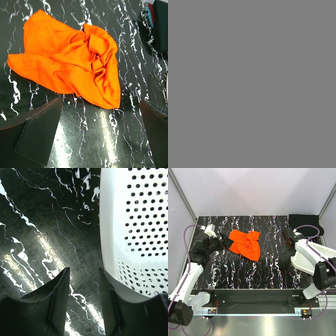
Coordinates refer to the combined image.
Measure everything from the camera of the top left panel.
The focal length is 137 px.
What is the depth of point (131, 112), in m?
0.466
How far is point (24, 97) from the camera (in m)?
0.317
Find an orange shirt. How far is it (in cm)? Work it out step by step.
Pixel: (100, 105)
Endpoints: (24, 42), (118, 73)
Apparent span = sqrt((118 - 24)**2 + (73 - 42)**2) = 99 px
Actual span ~ 27.1 cm
Distance = focal length * actual span / apparent span = 137 * 27.1 / 99 = 37.5 cm
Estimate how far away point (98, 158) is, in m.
0.371
